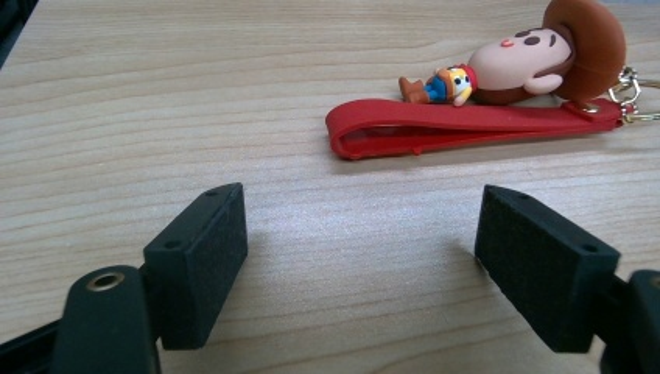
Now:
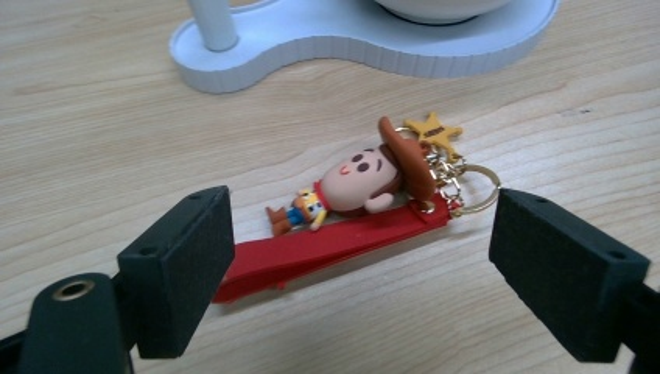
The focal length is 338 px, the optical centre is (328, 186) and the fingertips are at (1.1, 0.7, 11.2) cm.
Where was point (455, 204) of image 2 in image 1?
[628, 108]
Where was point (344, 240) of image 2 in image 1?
[493, 119]
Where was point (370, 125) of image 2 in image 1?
[511, 30]
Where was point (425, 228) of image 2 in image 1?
[587, 127]
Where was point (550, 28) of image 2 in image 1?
out of view
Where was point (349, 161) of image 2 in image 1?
[511, 37]
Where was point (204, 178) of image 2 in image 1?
[327, 47]
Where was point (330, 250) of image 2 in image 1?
[479, 123]
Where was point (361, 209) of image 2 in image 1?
[519, 90]
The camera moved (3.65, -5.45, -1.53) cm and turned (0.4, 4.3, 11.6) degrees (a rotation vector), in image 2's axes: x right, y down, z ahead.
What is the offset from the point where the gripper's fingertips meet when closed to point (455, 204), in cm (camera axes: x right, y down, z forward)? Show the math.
Match in image 1: (628, 108)
Lens distortion: small
Corrected for the turn = (628, 108) rotated by (-0.4, -4.3, -11.6) degrees = (565, 62)
Disparity in y = 62 - 204 = -142 px
Pixels from centre = 62 - 186 = -124 px
Depth = (focal length * move down - pixels from centre * move ahead) / disparity = (338 * (-5.45) - (-124) * (-1.53)) / (-142) = (-1842.1 - 189.72) / (-142) = -2031.82 / (-142) = 14.3 cm
Right of the camera = (x - centre x) * depth / focal length = (455 - 328) * 14.3 / 338 = 5.4 cm
Down from the camera = (y - centre y) * depth / focal length = (204 - 186) * 14.3 / 338 = 0.8 cm
From the fingertips = (right, down, depth) - fingertips = (5.4, 0.8, 14.3) - (1.1, 0.7, 11.2) = (4.3, 0.1, 3.1) cm
Between the fingers? no
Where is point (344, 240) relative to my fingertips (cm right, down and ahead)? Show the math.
Match in image 1: (493, 119)
Lens distortion: small
Corrected for the turn = (493, 119) rotated by (-0.4, -4.3, -11.6) degrees = (447, 95)
Disparity in y = 95 - 240 = -145 px
Pixels from centre = 95 - 186 = -91 px
Depth = (focal length * move down - pixels from centre * move ahead) / disparity = (338 * (-5.45) - (-91) * (-1.53)) / (-145) = (-1842.1 - 139.23) / (-145) = -1981.33 / (-145) = 13.7 cm
Right of the camera = (x - centre x) * depth / focal length = (344 - 328) * 13.7 / 338 = 0.6 cm
Down from the camera = (y - centre y) * depth / focal length = (240 - 186) * 13.7 / 338 = 2.2 cm
From the fingertips = (right, down, depth) - fingertips = (0.6, 2.2, 13.7) - (1.1, 0.7, 11.2) = (-0.5, 1.5, 2.5) cm
Between the fingers? no
